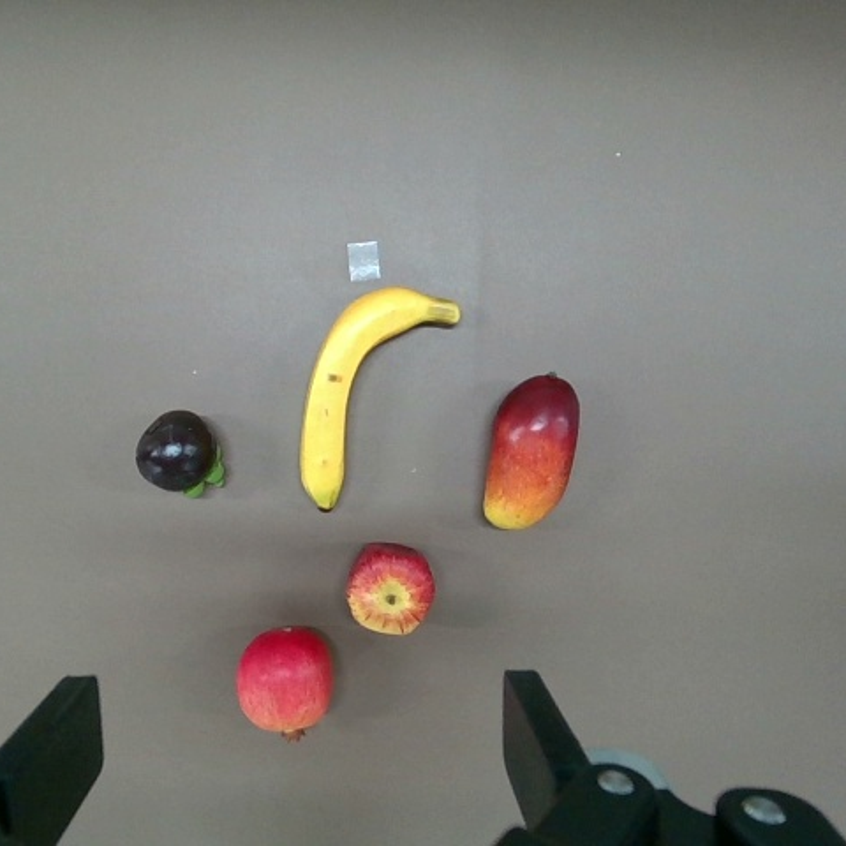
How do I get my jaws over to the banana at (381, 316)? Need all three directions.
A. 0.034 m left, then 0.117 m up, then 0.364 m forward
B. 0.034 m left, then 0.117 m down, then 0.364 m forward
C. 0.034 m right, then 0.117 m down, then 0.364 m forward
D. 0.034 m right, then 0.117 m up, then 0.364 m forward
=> D.
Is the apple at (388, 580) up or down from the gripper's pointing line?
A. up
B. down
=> B.
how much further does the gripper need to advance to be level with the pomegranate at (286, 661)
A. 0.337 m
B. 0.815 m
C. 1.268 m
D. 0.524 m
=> A.
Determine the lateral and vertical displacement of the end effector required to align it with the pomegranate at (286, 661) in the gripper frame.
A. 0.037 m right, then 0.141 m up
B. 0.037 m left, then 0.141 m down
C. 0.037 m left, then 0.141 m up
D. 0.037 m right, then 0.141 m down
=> B.
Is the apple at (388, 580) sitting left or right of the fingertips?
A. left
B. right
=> B.
